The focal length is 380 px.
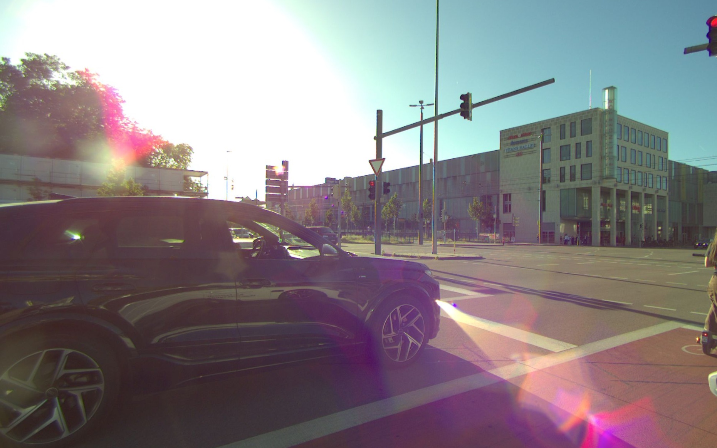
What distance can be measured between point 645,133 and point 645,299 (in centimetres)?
7929

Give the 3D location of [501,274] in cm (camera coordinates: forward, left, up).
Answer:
(1134, -427, -145)

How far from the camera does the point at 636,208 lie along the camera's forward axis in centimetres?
6815

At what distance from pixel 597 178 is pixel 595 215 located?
18.4ft

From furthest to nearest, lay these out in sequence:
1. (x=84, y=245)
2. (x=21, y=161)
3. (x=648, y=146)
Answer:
(x=648, y=146) → (x=21, y=161) → (x=84, y=245)

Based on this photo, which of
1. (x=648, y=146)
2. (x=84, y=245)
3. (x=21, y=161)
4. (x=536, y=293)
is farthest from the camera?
(x=648, y=146)

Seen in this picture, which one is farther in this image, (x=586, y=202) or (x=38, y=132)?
(x=586, y=202)

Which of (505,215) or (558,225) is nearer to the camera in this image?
(558,225)

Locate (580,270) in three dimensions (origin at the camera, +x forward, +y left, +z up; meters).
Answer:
(12.74, -7.48, -1.50)

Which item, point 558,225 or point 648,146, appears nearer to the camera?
point 558,225

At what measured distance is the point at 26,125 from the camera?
43961mm

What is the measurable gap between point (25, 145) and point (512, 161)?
73.2 meters

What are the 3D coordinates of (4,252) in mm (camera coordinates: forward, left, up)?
(2425, 2259, -173)

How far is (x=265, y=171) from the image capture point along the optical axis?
32589 mm

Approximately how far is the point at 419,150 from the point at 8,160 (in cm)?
4123

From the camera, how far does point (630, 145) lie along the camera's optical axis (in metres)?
66.7

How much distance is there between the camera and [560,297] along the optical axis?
7.82m

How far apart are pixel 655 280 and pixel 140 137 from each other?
58700 millimetres

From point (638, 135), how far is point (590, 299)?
77.8 metres

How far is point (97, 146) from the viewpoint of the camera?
48.7m

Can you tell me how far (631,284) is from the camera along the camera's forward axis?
32.6 feet

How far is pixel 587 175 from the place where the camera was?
200 feet

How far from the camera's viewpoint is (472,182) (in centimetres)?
7917
